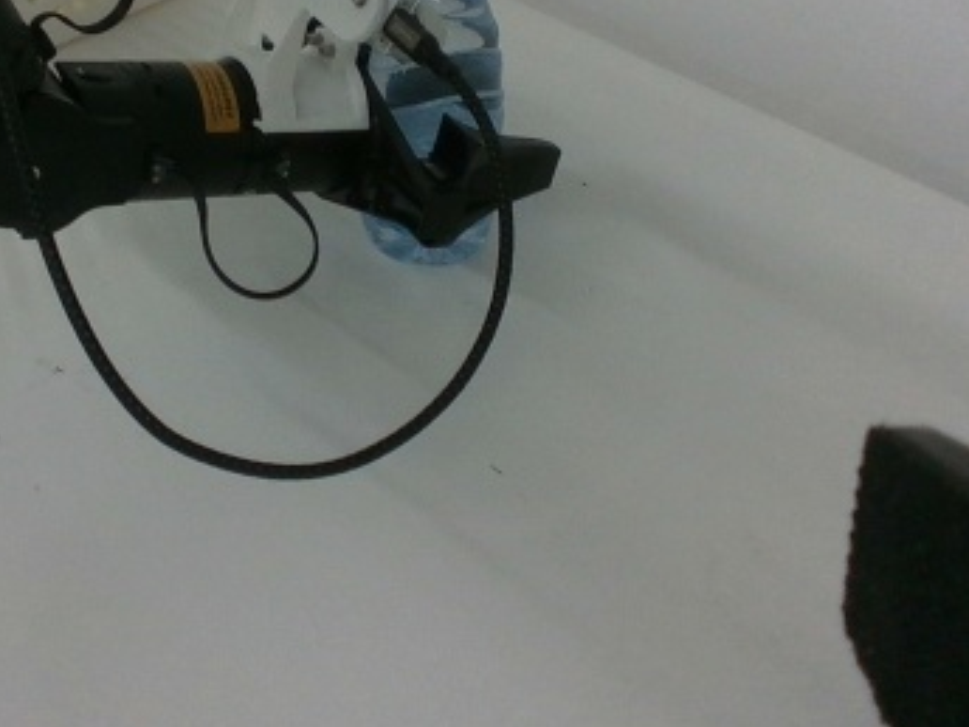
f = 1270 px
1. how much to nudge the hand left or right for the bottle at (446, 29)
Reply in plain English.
Measured left/right from the fingertips, the bottle at (446, 29) sits 36mm to the right.
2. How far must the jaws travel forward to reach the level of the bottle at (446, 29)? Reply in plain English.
Only counting the approach direction, the bottle at (446, 29) is forward of the fingertip plane by 430mm.
